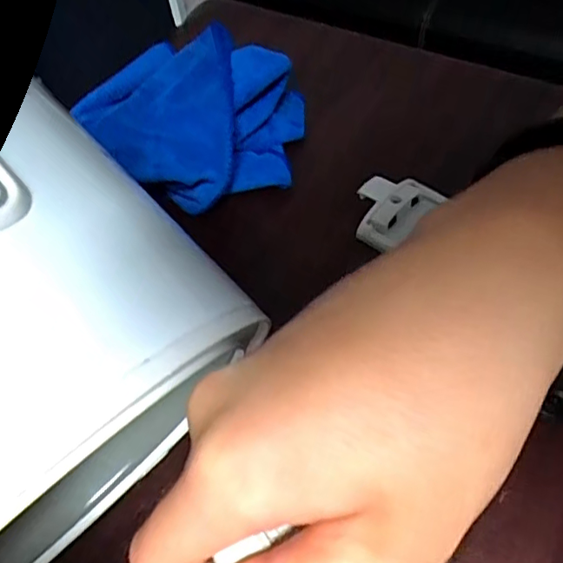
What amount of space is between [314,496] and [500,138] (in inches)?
25.43

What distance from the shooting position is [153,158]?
38.2 cm

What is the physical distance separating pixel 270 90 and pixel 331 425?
36.8 centimetres

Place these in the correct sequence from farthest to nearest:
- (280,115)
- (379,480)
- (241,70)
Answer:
(280,115) → (241,70) → (379,480)

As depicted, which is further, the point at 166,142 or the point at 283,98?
the point at 283,98

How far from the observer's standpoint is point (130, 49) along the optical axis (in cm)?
53.0

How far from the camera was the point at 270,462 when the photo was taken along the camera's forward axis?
0.369 ft

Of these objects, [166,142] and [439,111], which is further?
[439,111]

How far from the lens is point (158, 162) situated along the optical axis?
1.260 feet

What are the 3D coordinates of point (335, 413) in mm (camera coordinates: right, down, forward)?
(11, 28, 115)

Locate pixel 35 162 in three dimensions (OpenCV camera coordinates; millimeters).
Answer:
(-92, -44, 205)

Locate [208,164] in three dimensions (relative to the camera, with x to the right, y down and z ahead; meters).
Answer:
(-0.052, -0.084, 0.394)

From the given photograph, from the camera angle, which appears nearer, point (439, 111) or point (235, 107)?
point (235, 107)

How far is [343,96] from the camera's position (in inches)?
25.59

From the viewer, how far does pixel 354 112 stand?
65.2cm

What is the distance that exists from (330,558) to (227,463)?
0.031m

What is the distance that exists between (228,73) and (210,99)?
1.34 inches

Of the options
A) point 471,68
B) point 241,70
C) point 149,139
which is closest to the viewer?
point 149,139

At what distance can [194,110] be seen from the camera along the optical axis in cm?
39.2

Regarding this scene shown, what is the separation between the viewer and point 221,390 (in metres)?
0.129

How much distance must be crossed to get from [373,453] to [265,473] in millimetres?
23

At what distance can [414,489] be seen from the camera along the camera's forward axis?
112mm

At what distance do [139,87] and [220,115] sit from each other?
0.230 feet
